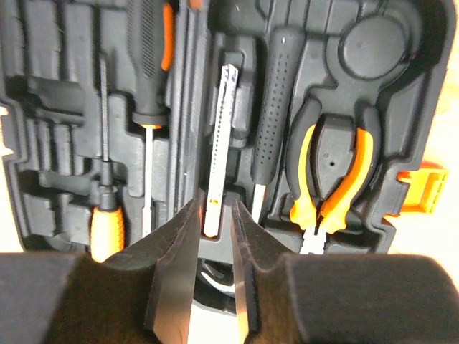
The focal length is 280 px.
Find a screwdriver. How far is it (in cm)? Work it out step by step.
Position in the image: (287, 39)
Opposite edges: (253, 196), (290, 26)
Apparent size = √((290 - 253)² + (196 - 26)²) = 174 px
True size ≈ 11.8 cm
Distance from the camera = focal length × true size / apparent size = 280 × 11.8 / 174 = 19.0 cm
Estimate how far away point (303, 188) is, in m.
0.195
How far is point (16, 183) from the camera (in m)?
0.234
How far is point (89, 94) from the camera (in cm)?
20.3
